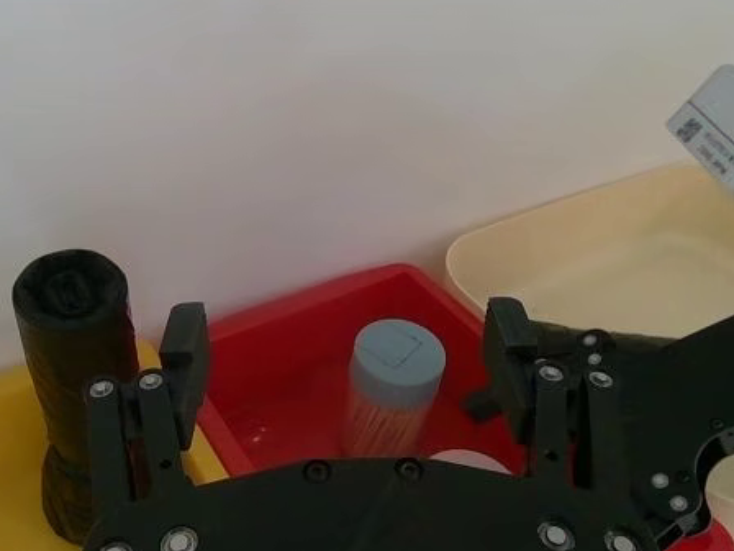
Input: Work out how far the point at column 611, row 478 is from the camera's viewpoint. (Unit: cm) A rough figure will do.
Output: 13 centimeters.
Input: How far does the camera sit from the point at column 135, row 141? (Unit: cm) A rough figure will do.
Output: 29 centimeters.
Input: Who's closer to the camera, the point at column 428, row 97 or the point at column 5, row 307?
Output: The point at column 5, row 307.
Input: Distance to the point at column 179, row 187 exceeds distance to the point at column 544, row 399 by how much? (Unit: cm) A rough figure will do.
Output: 17 centimeters.
